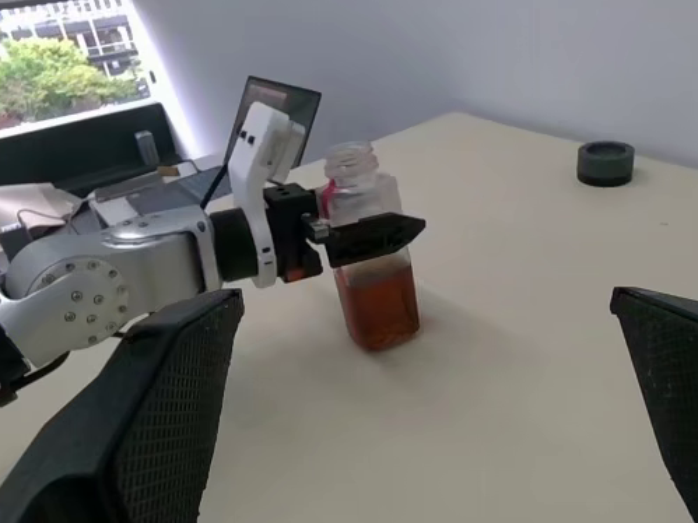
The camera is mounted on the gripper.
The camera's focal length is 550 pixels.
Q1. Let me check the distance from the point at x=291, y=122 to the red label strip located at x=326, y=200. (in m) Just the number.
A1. 0.059

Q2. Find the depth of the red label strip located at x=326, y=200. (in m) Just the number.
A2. 0.364

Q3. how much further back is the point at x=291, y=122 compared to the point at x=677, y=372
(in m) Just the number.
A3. 0.249

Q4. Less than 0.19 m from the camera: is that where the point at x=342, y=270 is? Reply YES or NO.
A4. NO

